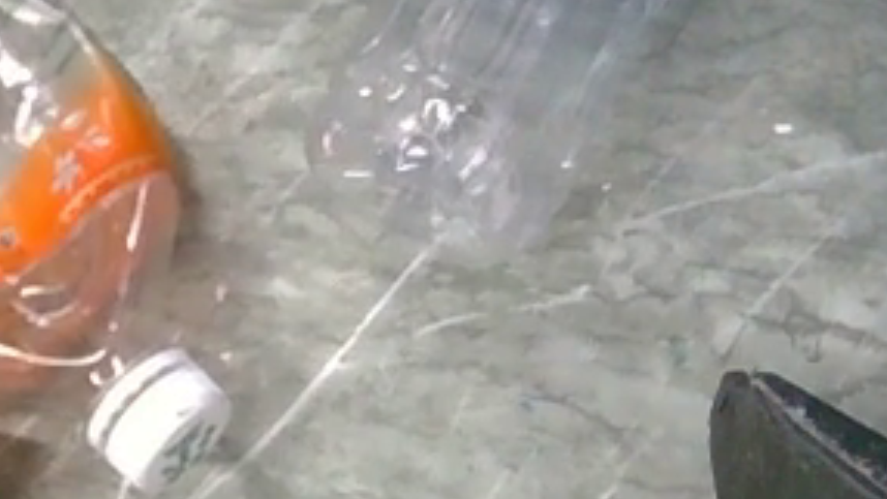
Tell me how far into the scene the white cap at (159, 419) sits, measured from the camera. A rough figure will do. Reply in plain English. The depth is 12 inches.
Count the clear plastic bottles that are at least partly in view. There are two clear plastic bottles at least partly in view.
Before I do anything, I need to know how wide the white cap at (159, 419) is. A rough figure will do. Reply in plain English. Around 1 inch across.
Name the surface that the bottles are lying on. A grey-green marbled surface
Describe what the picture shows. Two clear plastic bottles, one with an orange label and a white cap, lie on a grey-green marbled surface, with a dark gripper tip at the lower right.
